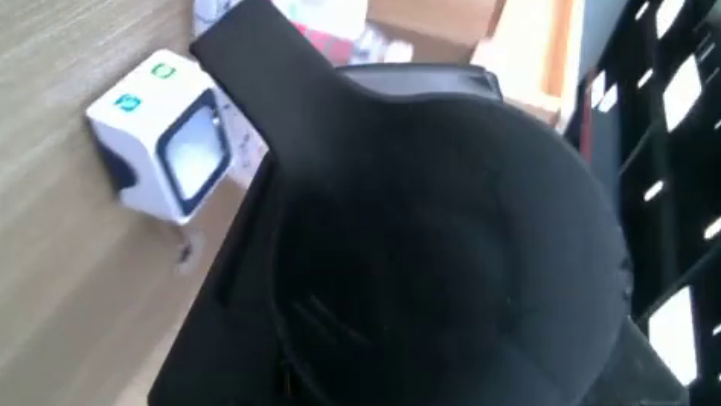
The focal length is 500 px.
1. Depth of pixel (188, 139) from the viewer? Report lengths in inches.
The camera is 15.4 inches from pixel (188, 139).
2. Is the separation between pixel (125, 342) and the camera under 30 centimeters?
No
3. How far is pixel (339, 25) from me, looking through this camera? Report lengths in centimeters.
I'd say 45.6 centimeters.
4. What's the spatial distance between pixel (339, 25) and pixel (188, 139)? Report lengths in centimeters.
That's roughly 17.7 centimeters.
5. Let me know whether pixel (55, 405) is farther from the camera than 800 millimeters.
No
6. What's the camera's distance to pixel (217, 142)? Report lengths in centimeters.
I'd say 43.2 centimeters.
